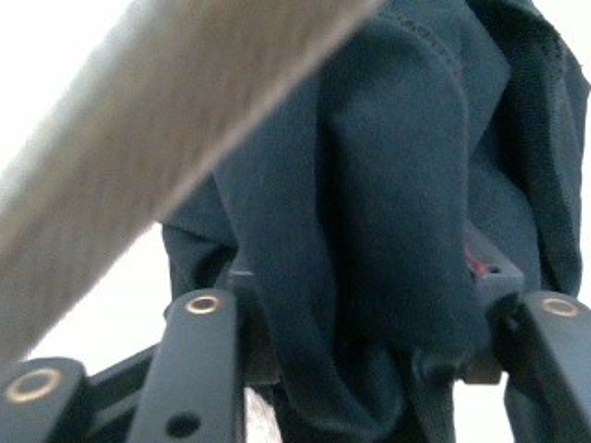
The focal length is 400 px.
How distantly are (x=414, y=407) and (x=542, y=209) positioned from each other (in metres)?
0.06

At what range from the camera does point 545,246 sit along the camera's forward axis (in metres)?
0.10

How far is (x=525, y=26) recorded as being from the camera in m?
0.09

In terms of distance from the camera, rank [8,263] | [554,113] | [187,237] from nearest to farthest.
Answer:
1. [8,263]
2. [554,113]
3. [187,237]

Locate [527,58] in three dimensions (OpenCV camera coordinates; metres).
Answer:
(0.052, -0.037, 0.087)

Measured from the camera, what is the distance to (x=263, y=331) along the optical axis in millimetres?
75

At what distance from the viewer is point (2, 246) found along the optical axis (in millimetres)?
53

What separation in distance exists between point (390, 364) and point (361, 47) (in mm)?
56

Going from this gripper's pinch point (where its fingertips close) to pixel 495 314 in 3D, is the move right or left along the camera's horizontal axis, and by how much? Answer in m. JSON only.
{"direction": "right", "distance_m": 0.022}

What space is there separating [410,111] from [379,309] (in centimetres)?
3.5

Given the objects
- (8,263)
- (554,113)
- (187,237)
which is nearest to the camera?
(8,263)

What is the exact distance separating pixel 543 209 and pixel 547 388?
56 millimetres

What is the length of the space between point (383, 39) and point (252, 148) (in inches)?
1.05

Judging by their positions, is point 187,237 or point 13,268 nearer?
point 13,268

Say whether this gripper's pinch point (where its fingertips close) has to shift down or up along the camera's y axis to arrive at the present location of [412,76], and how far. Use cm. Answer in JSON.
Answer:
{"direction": "up", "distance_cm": 3.0}

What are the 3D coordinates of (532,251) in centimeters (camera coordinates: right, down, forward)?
(5.9, 0.8, 9.7)

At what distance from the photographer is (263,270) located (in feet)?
0.22

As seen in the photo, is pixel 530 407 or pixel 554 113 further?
pixel 554 113

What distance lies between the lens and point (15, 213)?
0.05 metres

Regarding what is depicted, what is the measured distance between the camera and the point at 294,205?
66 mm

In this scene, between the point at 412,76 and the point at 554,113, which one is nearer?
the point at 412,76

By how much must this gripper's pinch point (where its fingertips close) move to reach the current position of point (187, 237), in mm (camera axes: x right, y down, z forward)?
(-46, -3, 1)

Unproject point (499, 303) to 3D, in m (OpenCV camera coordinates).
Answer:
(0.038, 0.015, 0.073)

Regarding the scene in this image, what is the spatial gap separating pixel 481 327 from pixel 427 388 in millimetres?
15

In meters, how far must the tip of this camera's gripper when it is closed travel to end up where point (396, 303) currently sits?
0.04

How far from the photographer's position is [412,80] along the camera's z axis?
0.202 ft

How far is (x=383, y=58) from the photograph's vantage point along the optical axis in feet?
0.20
